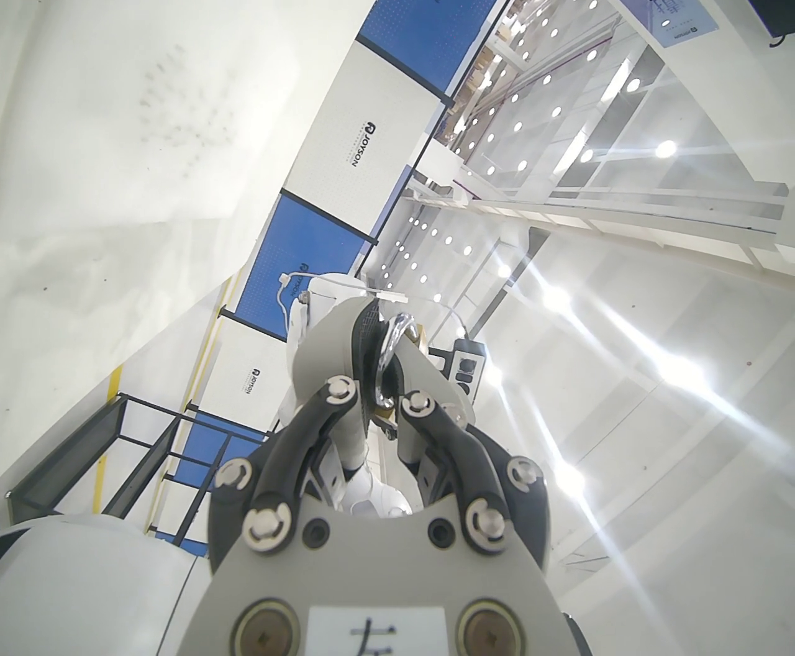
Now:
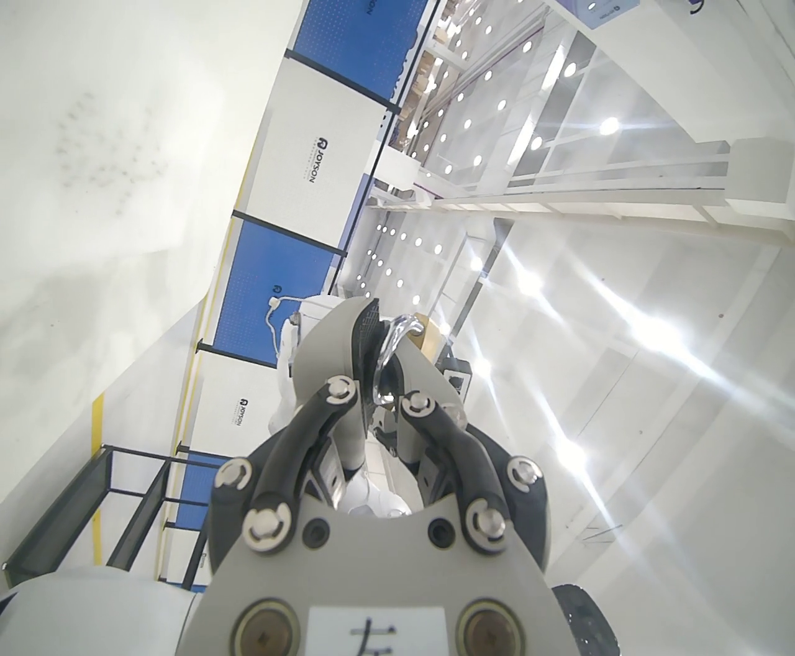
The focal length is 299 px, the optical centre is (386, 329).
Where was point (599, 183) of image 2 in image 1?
[645, 207]
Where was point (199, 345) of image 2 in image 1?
[221, 311]
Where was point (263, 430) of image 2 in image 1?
[272, 402]
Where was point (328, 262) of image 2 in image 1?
[357, 248]
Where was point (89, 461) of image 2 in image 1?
[104, 406]
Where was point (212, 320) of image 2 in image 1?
[237, 288]
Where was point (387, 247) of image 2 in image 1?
[416, 241]
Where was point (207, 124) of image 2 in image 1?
[277, 96]
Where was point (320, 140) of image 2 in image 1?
[369, 125]
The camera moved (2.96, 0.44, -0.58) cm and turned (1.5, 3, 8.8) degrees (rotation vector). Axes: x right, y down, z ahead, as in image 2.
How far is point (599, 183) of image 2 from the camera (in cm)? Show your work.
In image 1: (645, 207)
Lens distortion: too large to triangulate
Estimated depth ≈ 651.7 cm
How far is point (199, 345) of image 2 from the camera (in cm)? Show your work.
In image 1: (221, 311)
Lens distortion: small
Corrected for the turn = (221, 311) rotated by (-1.5, -3, -8.8) degrees = (200, 346)
Shift in x = 200 - 199 = 1 px, too small to triangulate
Estimated depth ≈ 340.2 cm
